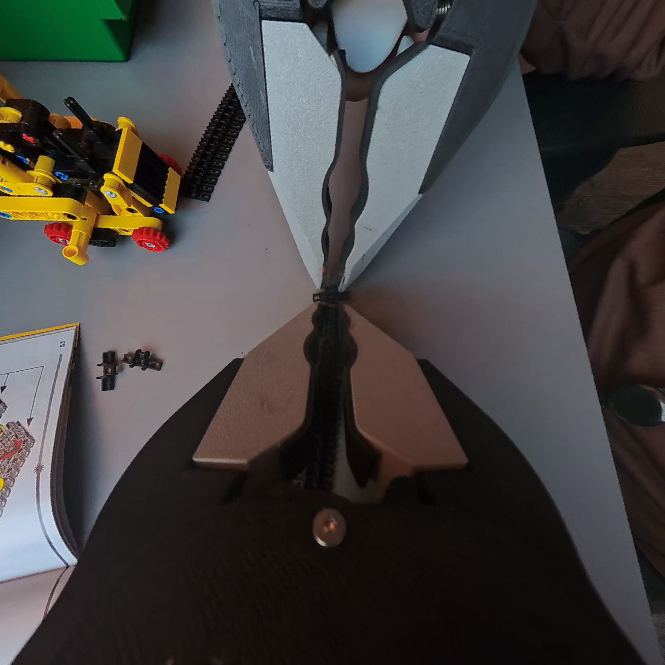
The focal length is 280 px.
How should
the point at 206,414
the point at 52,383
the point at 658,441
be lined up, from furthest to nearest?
1. the point at 658,441
2. the point at 52,383
3. the point at 206,414

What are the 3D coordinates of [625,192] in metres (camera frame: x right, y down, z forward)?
(1.088, -0.519, 1.036)

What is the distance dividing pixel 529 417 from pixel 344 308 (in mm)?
118

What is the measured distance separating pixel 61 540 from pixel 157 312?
0.113 metres

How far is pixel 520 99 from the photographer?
19.9 cm

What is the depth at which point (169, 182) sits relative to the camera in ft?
0.502

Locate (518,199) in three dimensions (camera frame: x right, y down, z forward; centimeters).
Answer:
(12.1, -8.6, 18.1)

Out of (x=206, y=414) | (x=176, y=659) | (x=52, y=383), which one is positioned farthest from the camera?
(x=52, y=383)

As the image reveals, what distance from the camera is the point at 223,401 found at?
0.079 metres

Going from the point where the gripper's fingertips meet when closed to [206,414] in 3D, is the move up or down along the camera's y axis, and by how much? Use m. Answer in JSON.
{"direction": "down", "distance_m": 0.037}

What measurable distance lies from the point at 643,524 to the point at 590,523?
0.167 m

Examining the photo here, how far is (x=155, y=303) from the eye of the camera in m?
0.161

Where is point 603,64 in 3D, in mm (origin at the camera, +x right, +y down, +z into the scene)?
(213, -210, 219)

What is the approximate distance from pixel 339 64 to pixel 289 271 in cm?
9.7

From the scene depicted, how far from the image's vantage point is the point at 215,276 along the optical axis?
166mm

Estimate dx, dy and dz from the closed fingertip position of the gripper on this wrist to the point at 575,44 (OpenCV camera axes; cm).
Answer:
(17.7, -19.5, 5.1)

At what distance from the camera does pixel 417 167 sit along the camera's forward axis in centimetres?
10.6

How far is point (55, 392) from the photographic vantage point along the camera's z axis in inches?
5.53

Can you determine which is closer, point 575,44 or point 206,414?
point 206,414

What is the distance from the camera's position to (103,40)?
0.606 feet

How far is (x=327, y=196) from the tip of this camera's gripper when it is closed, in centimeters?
5.4

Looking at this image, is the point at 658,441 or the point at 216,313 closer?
the point at 216,313

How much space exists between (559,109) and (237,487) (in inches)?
14.64

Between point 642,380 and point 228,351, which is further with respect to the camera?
point 642,380

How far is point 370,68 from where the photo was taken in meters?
0.111

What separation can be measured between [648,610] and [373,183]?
23.2 cm

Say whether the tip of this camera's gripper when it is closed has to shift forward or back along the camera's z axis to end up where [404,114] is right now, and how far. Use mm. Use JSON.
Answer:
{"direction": "back", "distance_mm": 57}
